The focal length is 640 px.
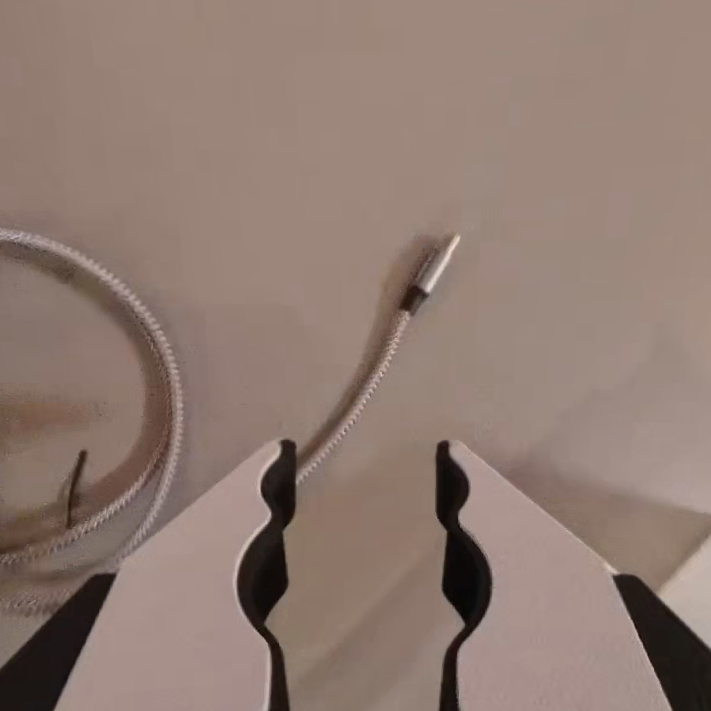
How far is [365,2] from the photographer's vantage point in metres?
0.25

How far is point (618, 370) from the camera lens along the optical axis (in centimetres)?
23.6

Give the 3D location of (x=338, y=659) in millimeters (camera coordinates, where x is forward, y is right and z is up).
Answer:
(202, -5, -106)

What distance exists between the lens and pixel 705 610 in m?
0.22

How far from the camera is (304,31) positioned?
0.24m

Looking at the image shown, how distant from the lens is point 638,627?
78 millimetres

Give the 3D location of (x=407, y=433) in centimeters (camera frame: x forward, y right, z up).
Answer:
(22.1, 1.9, -3.0)

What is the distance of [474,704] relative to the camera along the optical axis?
0.217 feet

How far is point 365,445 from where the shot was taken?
0.22 metres

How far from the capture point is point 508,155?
0.803ft

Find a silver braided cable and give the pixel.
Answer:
[134, 335]

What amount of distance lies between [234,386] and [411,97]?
0.12m
